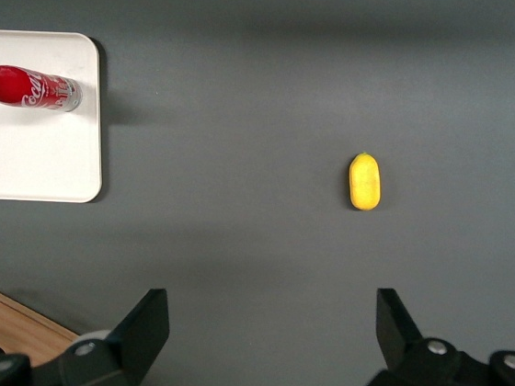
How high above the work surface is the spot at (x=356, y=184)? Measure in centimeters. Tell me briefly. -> The spot at (x=356, y=184) is 4.8 centimeters above the work surface.
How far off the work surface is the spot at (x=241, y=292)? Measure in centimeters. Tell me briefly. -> Measured up from the work surface, the spot at (x=241, y=292) is at 0.0 centimeters.
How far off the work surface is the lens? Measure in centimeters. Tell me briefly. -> The lens's height over the work surface is 57.0 centimeters.
